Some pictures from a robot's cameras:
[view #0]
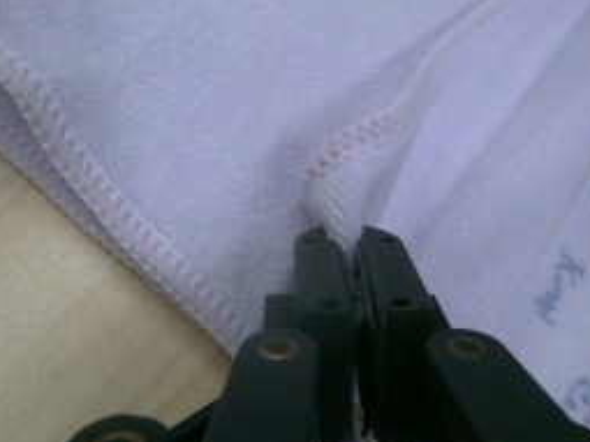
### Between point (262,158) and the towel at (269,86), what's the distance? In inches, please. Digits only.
0.9

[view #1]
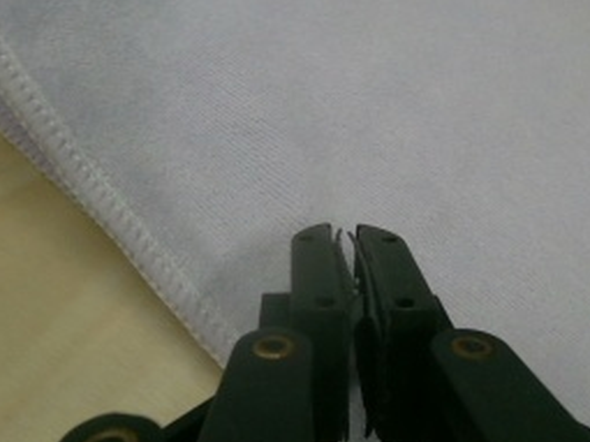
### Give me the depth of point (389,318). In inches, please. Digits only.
3.0

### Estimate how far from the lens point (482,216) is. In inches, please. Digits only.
5.8

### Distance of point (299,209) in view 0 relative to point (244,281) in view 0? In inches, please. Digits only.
0.9

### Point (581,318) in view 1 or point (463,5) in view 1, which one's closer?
point (581,318) in view 1

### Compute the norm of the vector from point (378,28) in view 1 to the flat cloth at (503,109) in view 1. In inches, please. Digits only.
2.0

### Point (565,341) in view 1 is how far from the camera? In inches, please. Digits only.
5.2

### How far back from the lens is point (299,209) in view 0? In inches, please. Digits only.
4.5

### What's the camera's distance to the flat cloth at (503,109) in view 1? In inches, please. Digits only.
6.7

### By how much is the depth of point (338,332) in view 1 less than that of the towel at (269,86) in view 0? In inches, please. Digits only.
2.0

